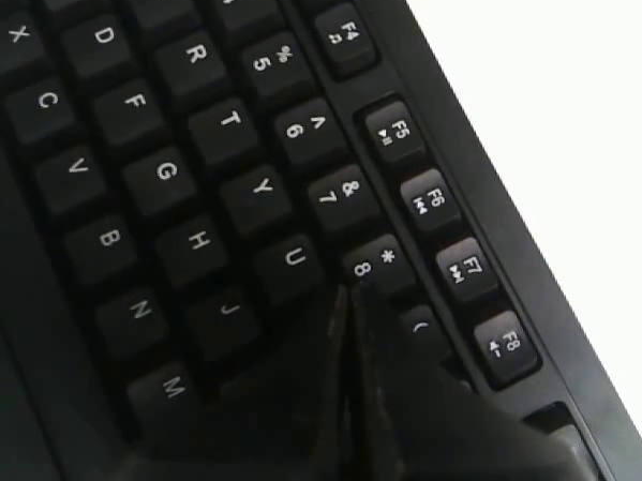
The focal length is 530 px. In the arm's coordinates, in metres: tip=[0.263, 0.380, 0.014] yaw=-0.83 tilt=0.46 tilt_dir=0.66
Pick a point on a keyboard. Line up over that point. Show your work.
Keyboard: pixel (229, 143)
Spot straight below the gripper: (347, 348)
Gap right in the picture ≈ -0.030 m
Gap up in the picture ≈ 0.048 m
Picture right, in the arm's axes = (cos(yaw), sin(yaw)) = (cos(-0.83), sin(-0.83)) = (0.675, -0.738)
Picture up, in the arm's axes = (-sin(yaw), cos(yaw)) = (0.738, 0.675)
Move = gap right * picture right + gap up * picture up = -0.030 * (0.675, -0.738) + 0.048 * (0.738, 0.675) = (0.015, 0.055) m
Goal = tip + move = (0.263, 0.380) + (0.015, 0.055) = (0.278, 0.435) m
Distance to move = sqrt(0.015^2 + 0.055^2) = 0.057 m
Lined up before moving (within 0.02 m)? 0.057 >= 0.02, so no
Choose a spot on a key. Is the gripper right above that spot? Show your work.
Key: pixel (132, 325)
Spot straight below the gripper: (347, 348)
Gap right in the picture ≈ -0.050 m
Gap up in the picture ≈ 0.003 m
Picture right, in the arm's axes = (cos(yaw), sin(yaw)) = (cos(-0.83), sin(-0.83)) = (0.675, -0.738)
Picture up, in the arm's axes = (-sin(yaw), cos(yaw)) = (0.738, 0.675)
Move = gap right * picture right + gap up * picture up = -0.050 * (0.675, -0.738) + 0.003 * (0.738, 0.675) = (-0.032, 0.039) m
Goal = tip + move = (0.263, 0.380) + (-0.032, 0.039) = (0.231, 0.419) m
Distance to move = sqrt((-0.032)^2 + 0.039^2) = 0.050 m
Lined up (within 0.02 m)? 0.050 >= 0.02, so no
